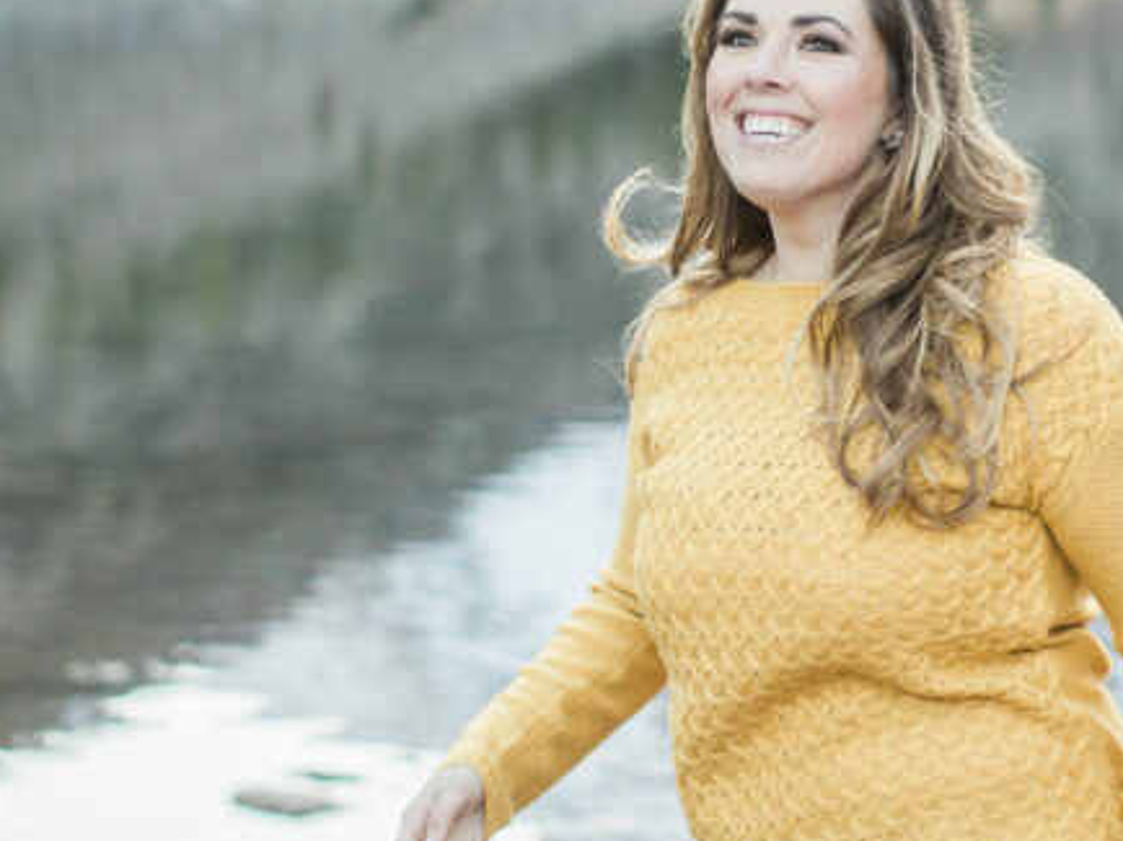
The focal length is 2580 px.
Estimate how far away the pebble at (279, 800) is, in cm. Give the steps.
Endpoints: (230, 800), (341, 801)
True size ≈ 32.8 cm
Apparent size = sqrt((341 - 230)^2 + (801 - 800)^2) = 111 px
Depth = focal length * true size / apparent size = 2580 * 32.8 / 111 = 762.4 cm
